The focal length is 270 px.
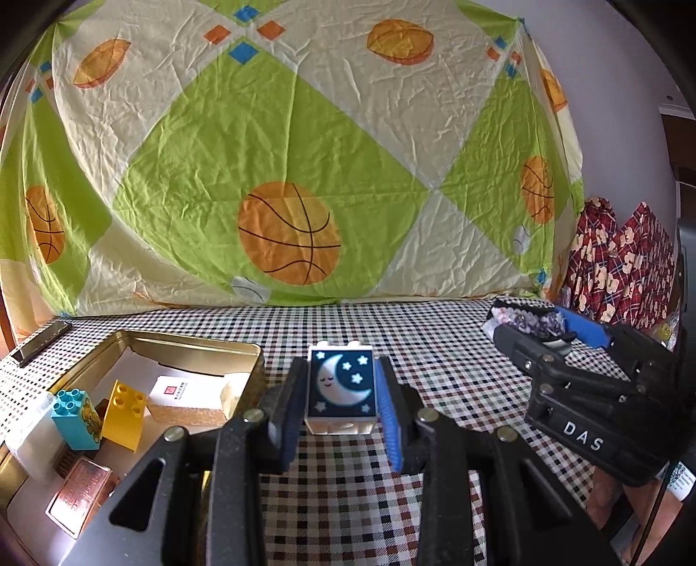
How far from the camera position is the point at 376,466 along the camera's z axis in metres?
0.17

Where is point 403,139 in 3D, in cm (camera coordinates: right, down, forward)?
(10.2, -25.4, 36.6)

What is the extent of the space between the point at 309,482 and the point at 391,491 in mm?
60

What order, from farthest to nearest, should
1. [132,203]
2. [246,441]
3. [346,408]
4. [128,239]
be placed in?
[128,239] > [132,203] > [346,408] > [246,441]

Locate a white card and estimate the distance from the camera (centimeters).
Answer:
(174, 389), 19.3 centimeters

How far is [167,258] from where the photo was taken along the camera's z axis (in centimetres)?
36.5

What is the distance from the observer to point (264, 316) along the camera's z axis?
1.363ft

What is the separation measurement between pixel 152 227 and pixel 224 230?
130mm

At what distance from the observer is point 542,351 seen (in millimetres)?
109

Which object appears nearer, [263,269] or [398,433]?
[398,433]

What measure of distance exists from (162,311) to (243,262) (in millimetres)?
193

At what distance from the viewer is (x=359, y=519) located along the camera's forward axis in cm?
12.9

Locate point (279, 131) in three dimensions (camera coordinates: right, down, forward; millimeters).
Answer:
(-87, -240, 323)

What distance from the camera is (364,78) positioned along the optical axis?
31.7 cm

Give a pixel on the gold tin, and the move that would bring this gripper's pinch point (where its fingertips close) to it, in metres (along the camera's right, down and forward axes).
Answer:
[183, 344], offset (-0.166, 0.015, 0.113)

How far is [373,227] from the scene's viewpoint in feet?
1.33

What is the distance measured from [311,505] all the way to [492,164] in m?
0.58

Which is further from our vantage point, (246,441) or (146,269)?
(146,269)

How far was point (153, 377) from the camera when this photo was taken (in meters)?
0.23
